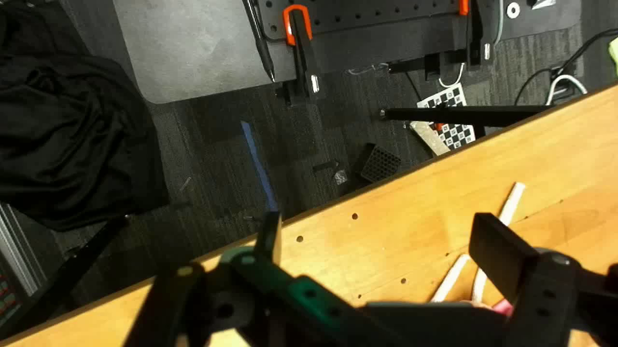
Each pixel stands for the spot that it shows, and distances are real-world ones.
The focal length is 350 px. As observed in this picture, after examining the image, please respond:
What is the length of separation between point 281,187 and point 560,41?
1.440 meters

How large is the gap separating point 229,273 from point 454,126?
1.520 meters

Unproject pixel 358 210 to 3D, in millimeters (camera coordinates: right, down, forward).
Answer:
(65, 48, 480)

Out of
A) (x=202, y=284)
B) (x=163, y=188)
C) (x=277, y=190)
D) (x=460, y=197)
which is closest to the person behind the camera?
(x=202, y=284)

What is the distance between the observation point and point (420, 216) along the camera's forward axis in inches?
19.91

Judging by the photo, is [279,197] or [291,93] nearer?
[291,93]

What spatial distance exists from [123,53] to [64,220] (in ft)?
2.008

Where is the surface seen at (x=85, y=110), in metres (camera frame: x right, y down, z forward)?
(-0.735, -0.213, 1.159)

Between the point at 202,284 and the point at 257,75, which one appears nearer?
the point at 202,284

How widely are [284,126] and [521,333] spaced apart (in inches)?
51.51

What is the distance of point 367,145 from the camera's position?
1443 millimetres

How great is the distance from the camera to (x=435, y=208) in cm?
50.9

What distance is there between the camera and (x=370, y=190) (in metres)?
0.481

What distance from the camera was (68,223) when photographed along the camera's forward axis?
123.8 centimetres

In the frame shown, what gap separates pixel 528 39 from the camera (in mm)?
1576

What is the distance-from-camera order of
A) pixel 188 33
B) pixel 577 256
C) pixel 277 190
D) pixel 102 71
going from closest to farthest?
1. pixel 188 33
2. pixel 577 256
3. pixel 102 71
4. pixel 277 190

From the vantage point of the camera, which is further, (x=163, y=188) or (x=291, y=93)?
(x=163, y=188)

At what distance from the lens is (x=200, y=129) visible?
1.286 m

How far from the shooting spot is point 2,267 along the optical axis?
1072 millimetres

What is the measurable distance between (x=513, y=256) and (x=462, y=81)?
1.596m

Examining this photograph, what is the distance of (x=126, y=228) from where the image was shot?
1.298 m

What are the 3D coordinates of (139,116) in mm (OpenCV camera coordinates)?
(-587, -204, 1217)

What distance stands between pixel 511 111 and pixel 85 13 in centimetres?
129.2
